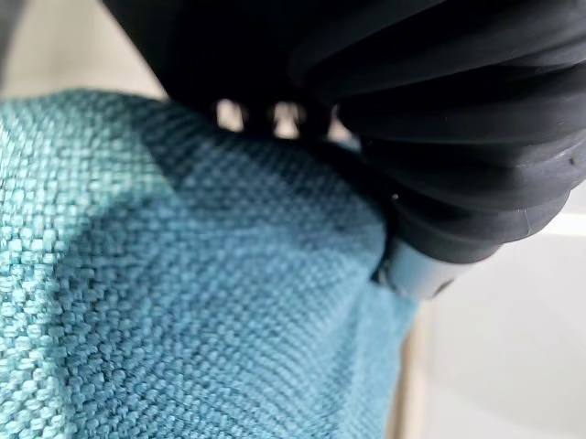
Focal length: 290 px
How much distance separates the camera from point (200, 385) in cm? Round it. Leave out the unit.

7

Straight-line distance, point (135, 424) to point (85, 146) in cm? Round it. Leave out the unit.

6

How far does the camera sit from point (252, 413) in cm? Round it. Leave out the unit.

7

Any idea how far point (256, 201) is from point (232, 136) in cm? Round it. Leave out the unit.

2

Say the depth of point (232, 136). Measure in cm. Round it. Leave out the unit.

7

